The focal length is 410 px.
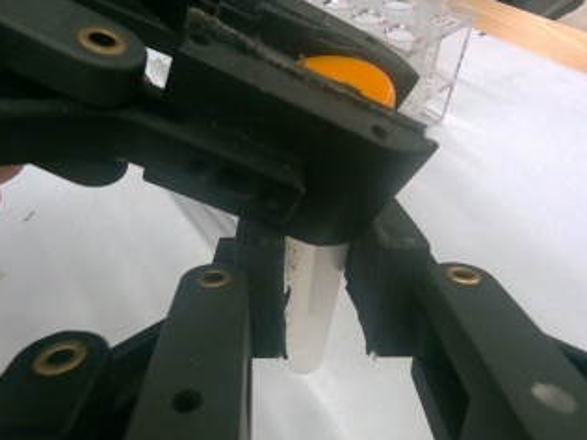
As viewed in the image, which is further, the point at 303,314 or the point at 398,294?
the point at 303,314

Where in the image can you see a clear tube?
(313,309)

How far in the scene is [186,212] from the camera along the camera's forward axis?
23.1 cm

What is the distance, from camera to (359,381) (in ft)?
0.555

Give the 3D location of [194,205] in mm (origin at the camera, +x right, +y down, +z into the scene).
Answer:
(-58, -9, 234)

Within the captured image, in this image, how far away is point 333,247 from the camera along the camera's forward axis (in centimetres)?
8.9

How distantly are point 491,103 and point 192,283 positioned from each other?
276 millimetres

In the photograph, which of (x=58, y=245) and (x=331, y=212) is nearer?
(x=331, y=212)

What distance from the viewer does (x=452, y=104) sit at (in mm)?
282

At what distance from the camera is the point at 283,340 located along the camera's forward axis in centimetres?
8.0

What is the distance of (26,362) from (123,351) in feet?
0.050

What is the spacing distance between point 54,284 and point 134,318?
5.1 cm

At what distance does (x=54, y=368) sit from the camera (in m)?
0.056

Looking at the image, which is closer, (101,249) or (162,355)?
(162,355)

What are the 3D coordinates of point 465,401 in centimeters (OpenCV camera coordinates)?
(2.8, 3.0, 6.7)

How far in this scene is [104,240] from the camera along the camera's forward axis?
0.221 m

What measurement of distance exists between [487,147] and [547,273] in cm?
9.1

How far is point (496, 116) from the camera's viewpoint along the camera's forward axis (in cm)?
27.2
